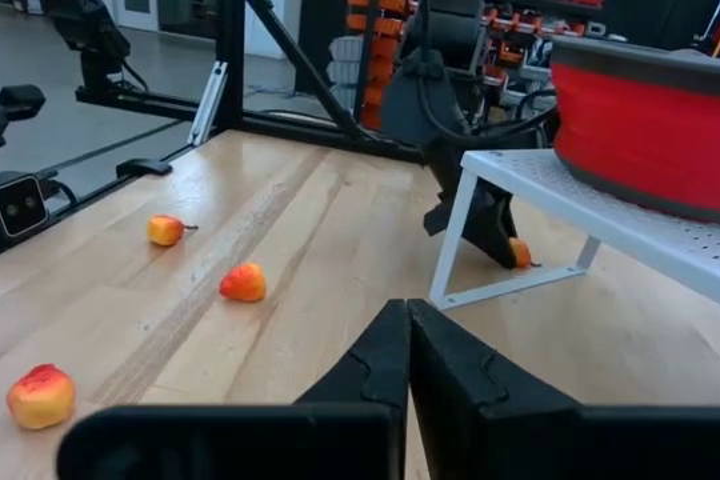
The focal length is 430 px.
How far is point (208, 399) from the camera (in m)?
0.256
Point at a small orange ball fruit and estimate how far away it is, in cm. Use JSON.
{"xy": [42, 395], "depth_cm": 21.6}
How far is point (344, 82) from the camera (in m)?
2.862
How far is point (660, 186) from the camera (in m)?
0.239
